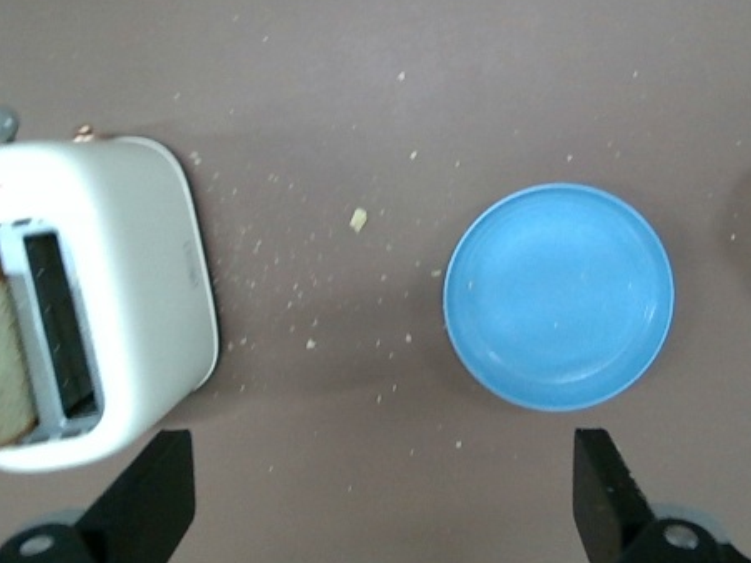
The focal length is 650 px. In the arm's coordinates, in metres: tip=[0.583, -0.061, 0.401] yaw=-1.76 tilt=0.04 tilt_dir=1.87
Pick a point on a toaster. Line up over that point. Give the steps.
Toaster: at (90, 225)
Going straight down, the gripper lands at: (431, 219)
Gap right in the image ≈ -0.218 m
Gap up in the image ≈ 0.021 m
Image right, in the arm's axes = (cos(yaw), sin(yaw)) = (cos(-1.76), sin(-1.76)) = (-0.188, -0.982)
Image up, in the arm's axes = (-sin(yaw), cos(yaw)) = (0.982, -0.188)
Move = gap right · image right + gap up · image up = -0.218 · (-0.188, -0.982) + 0.021 · (0.982, -0.188) = (0.062, 0.210) m
Target = tip + move = (0.583, -0.061) + (0.062, 0.210) = (0.645, 0.149) m
Distance to move = √(0.062² + 0.210²) = 0.219 m
Lined up to begin with (within 0.02 m)? 0.219 ≥ 0.02, so no
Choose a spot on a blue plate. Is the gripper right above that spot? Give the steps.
Blue plate: at (560, 275)
Going straight down, the gripper lands at: (431, 219)
Gap right in the image ≈ 0.113 m
Gap up in the image ≈ -0.051 m
Image right, in the arm's axes = (cos(yaw), sin(yaw)) = (cos(-1.76), sin(-1.76)) = (-0.188, -0.982)
Image up, in the arm's axes = (-sin(yaw), cos(yaw)) = (0.982, -0.188)
Move = gap right · image right + gap up · image up = 0.113 · (-0.188, -0.982) + (-0.051) · (0.982, -0.188) = (-0.071, -0.101) m
Target = tip + move = (0.583, -0.061) + (-0.071, -0.101) = (0.512, -0.162) m
Distance to move = √((-0.071)² + (-0.101)²) = 0.123 m
Lined up (within 0.02 m)? 0.123 ≥ 0.02, so no
